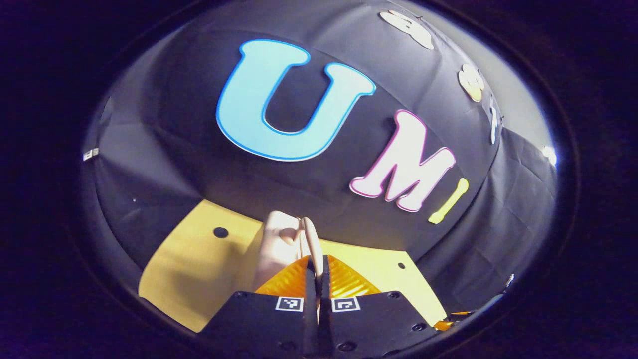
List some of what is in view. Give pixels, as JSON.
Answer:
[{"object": "lid", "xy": [276, 244]}]

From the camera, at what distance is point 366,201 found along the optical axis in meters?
0.512

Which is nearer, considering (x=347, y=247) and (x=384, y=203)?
(x=384, y=203)

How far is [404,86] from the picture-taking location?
0.330 meters

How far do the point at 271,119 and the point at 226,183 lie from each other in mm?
269

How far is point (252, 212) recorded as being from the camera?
1.767 feet

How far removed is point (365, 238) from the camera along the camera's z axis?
650 mm

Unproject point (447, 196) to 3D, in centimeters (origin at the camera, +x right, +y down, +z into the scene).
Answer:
(54.9, 6.5, 51.4)

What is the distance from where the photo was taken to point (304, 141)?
0.360m

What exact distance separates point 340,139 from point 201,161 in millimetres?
399

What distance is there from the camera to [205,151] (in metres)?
0.347

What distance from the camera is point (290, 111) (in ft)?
1.051

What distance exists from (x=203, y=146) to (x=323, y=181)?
13.98 inches

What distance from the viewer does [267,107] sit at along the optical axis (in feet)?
0.994

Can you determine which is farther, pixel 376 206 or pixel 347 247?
pixel 347 247

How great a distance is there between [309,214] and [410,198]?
376mm

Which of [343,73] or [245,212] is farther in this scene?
[245,212]

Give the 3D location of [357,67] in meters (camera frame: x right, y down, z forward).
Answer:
(0.097, -0.325, 0.290)
